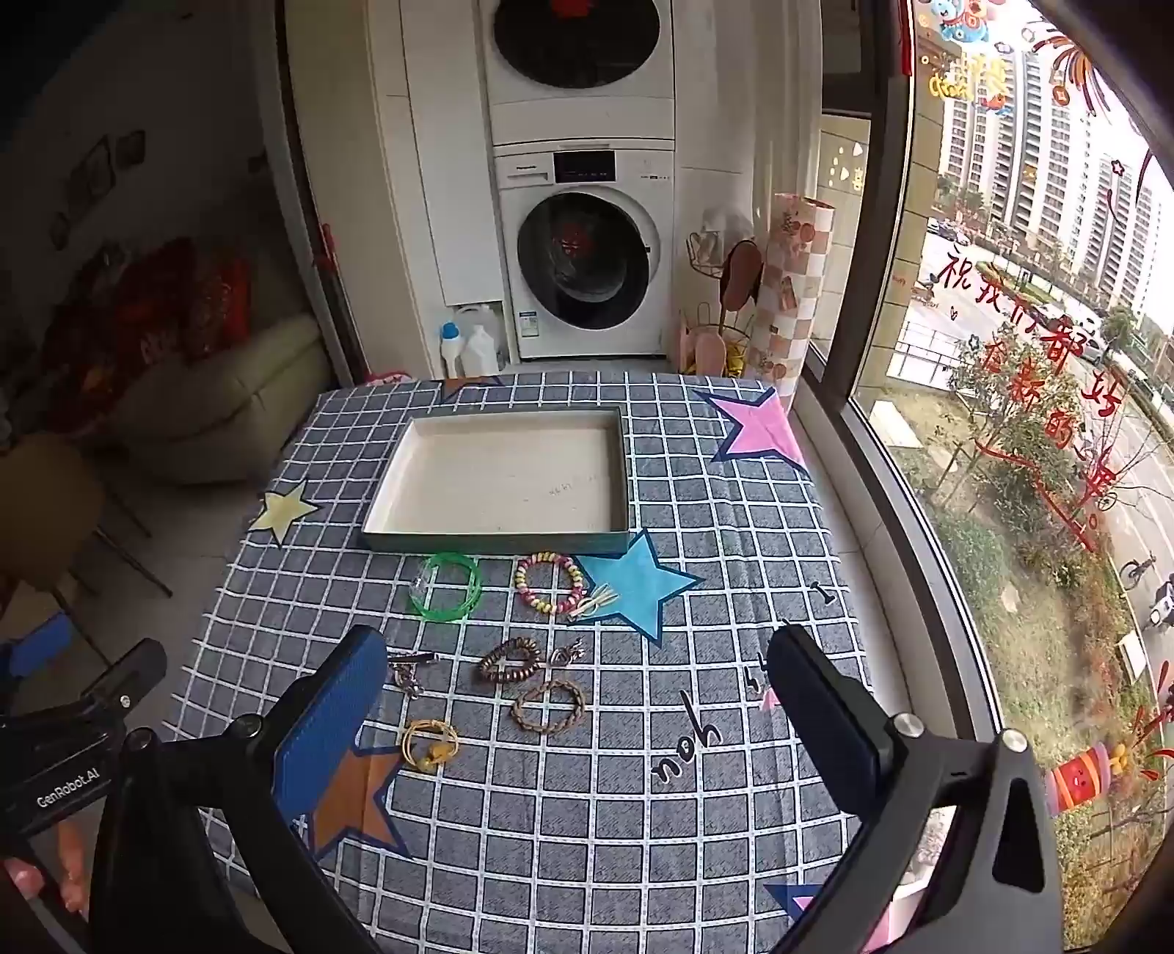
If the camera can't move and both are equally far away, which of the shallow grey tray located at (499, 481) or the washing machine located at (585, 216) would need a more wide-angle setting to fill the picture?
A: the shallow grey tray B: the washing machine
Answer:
B
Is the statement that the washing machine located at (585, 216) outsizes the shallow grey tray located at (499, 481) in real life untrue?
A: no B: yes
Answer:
A
